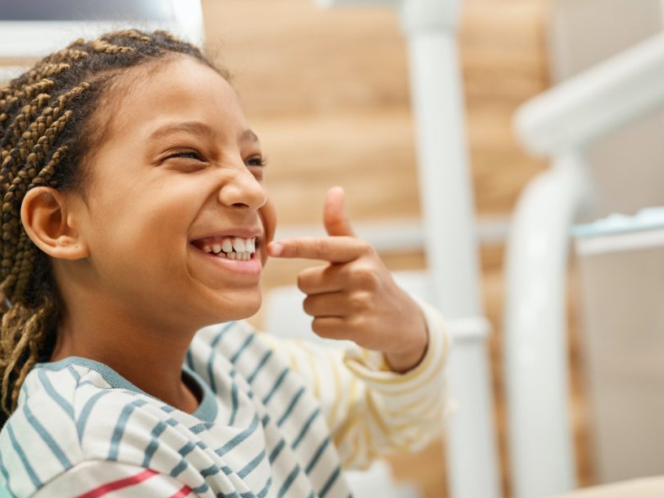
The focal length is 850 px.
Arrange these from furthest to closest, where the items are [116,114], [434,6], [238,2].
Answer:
[238,2] > [434,6] > [116,114]

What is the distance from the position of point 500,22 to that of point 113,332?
148 cm

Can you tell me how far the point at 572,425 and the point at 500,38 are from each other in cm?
88

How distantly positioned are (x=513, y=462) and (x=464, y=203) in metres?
0.39

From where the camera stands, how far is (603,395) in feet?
6.15

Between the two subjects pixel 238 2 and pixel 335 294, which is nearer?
pixel 335 294

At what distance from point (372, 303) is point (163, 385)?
0.60 feet

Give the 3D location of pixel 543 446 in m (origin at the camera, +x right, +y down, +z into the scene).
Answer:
(0.28, 0.26, 1.11)

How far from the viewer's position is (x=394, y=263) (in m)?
1.74

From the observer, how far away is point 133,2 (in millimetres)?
1029

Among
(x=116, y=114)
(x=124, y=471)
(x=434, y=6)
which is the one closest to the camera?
(x=124, y=471)

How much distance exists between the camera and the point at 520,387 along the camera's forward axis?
113cm

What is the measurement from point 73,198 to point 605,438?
1.56m

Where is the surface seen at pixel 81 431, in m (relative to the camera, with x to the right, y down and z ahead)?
(-0.15, 0.11, 0.50)

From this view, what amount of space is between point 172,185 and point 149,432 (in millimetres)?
170

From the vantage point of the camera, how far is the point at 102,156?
61cm

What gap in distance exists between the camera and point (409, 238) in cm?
175

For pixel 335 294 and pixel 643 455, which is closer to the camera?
pixel 335 294

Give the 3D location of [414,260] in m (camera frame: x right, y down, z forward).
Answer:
(0.17, 0.02, 1.76)

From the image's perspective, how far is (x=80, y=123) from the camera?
0.62 meters

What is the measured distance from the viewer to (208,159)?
626mm

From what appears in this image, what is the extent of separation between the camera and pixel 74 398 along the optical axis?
53 cm

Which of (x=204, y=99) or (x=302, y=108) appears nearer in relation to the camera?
(x=204, y=99)
